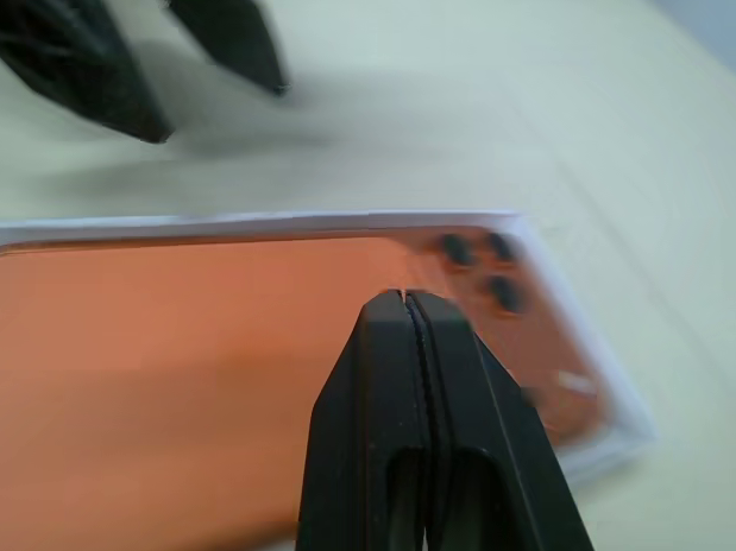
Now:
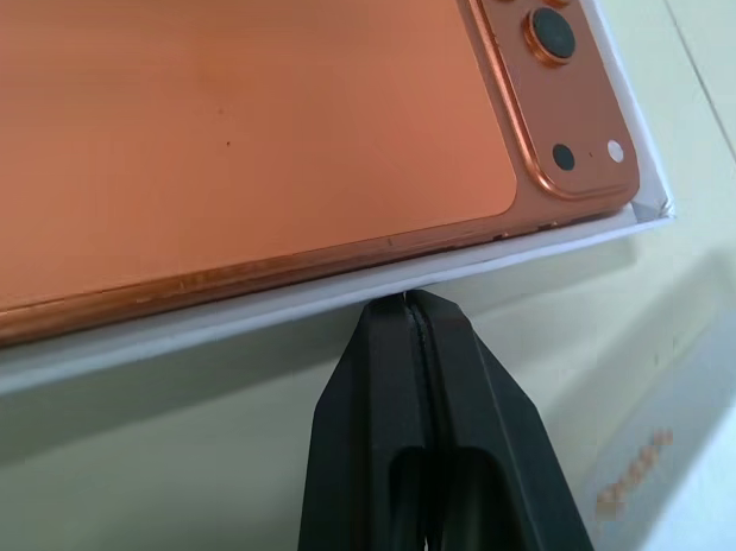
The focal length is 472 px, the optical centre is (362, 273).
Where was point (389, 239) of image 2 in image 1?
out of view
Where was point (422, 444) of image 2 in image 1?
on the gripper
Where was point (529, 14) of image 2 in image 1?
moved
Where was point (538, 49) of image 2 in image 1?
moved
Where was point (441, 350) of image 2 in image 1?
on the gripper
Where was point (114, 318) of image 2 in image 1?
out of view
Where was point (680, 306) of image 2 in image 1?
out of view
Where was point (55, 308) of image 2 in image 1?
out of view
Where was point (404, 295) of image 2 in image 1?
on the gripper
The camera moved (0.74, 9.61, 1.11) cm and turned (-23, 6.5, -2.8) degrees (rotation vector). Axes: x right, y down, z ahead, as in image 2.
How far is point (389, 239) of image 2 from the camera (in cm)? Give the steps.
Same point in image 1: out of view, so can't triangulate
Depth ≈ 8.2 cm
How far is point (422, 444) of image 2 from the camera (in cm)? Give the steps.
Same point in image 1: it moves with the camera, so can't triangulate
Depth ≈ 5.8 cm
